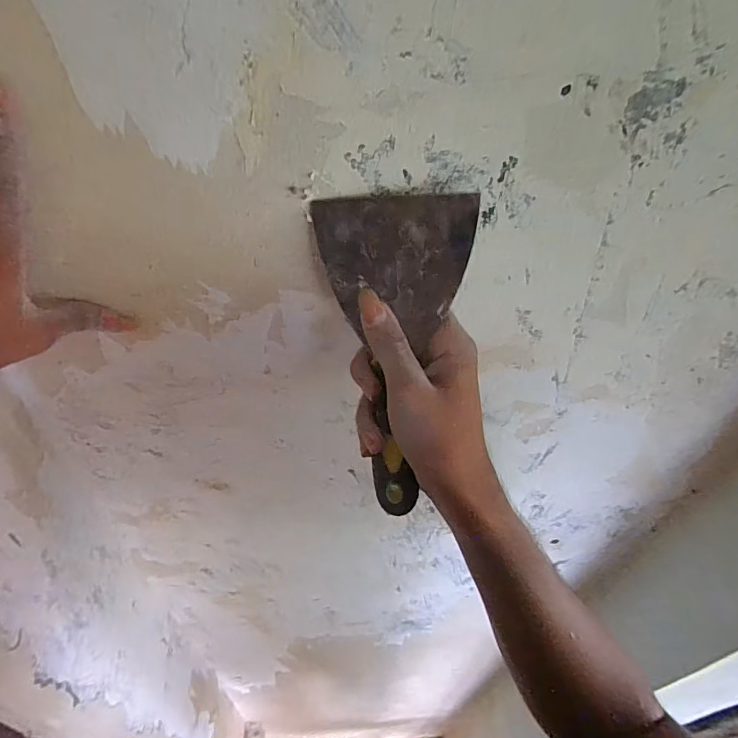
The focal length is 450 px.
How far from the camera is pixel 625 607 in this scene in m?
0.619

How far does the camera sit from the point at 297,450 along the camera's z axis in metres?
0.440

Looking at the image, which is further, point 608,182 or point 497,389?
point 497,389

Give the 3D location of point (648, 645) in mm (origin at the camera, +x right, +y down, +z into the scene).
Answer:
(372, 368, 599)

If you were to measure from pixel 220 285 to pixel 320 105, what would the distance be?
0.135 metres

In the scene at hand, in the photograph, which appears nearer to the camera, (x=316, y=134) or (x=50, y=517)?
(x=316, y=134)

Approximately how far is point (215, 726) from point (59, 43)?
1.182m

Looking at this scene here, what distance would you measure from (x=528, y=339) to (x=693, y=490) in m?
0.331

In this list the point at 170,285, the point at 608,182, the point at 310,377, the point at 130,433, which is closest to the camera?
the point at 608,182

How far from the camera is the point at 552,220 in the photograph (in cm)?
28.9

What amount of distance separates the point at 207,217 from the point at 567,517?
0.519 m

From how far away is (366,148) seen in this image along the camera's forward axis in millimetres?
257

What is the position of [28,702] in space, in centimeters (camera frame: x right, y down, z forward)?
(-28.3, 27.7, 37.3)

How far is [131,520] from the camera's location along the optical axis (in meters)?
0.520

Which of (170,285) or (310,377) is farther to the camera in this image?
(310,377)

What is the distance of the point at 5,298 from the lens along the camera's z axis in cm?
26.5

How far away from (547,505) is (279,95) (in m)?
0.494

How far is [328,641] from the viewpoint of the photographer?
2.751ft

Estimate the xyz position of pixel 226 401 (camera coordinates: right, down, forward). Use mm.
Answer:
(-123, 28, 386)

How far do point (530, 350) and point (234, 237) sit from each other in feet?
0.785

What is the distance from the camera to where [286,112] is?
24.2cm

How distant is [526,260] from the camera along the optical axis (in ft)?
1.013

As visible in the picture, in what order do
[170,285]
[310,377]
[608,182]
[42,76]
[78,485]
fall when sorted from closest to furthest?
1. [42,76]
2. [608,182]
3. [170,285]
4. [310,377]
5. [78,485]
